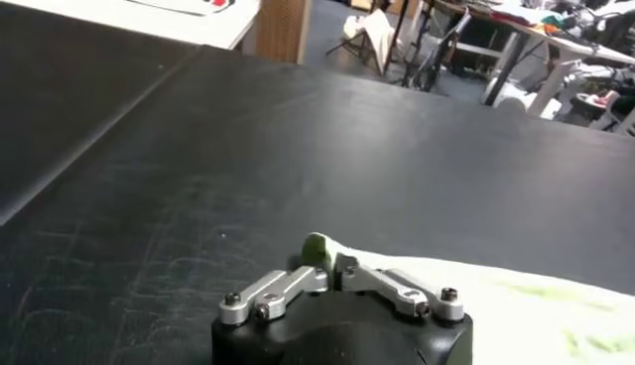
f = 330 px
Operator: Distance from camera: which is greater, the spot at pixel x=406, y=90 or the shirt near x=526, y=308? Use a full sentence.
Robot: Of the spot at pixel x=406, y=90 and the shirt near x=526, y=308, the one with the larger depth is the spot at pixel x=406, y=90.
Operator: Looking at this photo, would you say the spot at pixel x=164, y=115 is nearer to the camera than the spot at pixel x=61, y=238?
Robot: no
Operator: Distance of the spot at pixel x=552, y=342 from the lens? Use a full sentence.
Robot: The spot at pixel x=552, y=342 is at a depth of 7.9 inches.
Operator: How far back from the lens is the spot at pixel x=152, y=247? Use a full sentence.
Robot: From where the picture was taken, the spot at pixel x=152, y=247 is about 8.2 inches away.
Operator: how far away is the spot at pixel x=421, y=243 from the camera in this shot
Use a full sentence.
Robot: The spot at pixel x=421, y=243 lies at roughly 10.5 inches from the camera.
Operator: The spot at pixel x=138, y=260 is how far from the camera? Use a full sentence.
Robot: The distance between the camera and the spot at pixel x=138, y=260 comes out to 7.8 inches.
